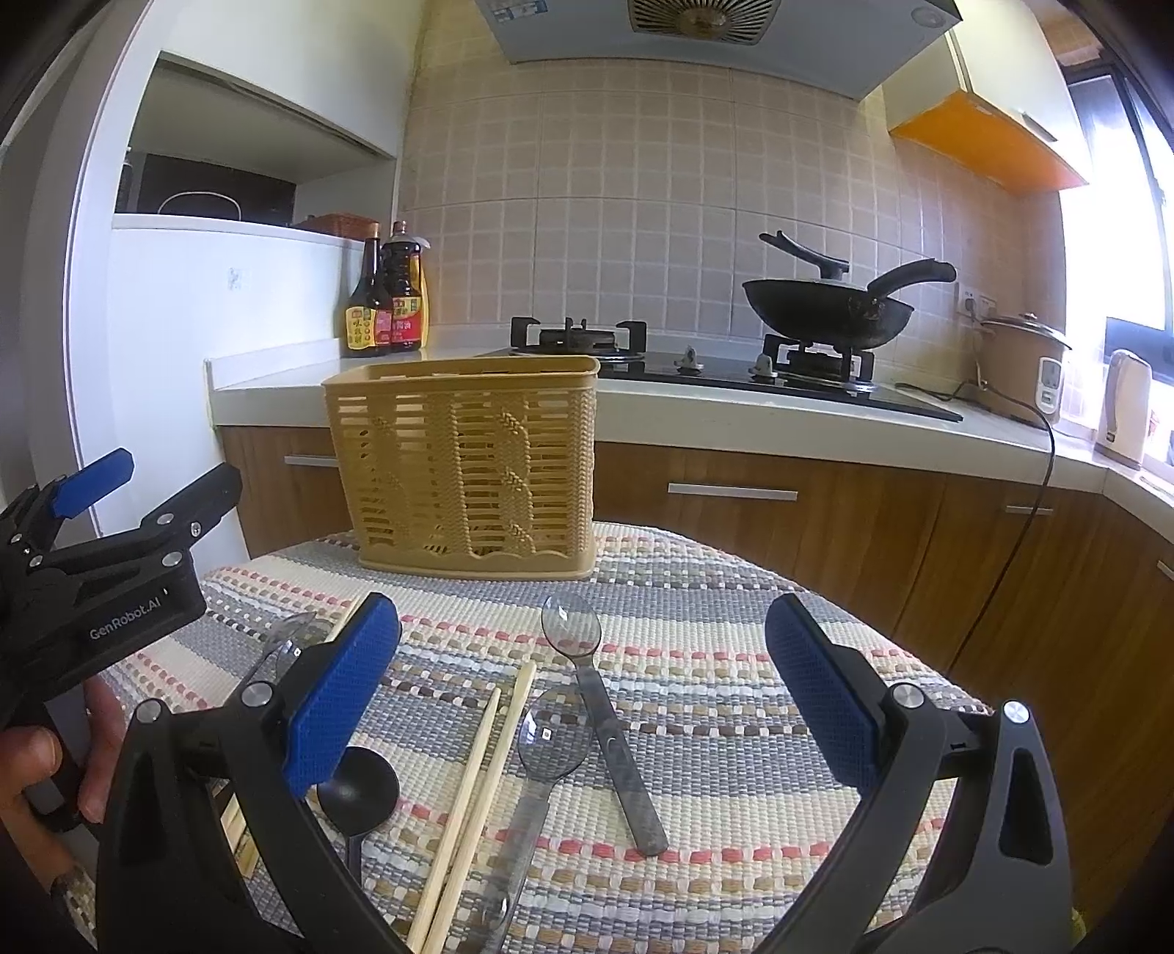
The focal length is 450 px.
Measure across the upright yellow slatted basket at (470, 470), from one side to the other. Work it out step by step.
Actual span ≈ 16.4 cm
Edge pixels: (457, 578), (461, 357)
Span in the image = √((461 − 457)² + (578 − 357)²) = 221 px
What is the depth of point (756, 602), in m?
0.278
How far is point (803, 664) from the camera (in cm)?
8.4
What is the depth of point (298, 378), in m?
0.519
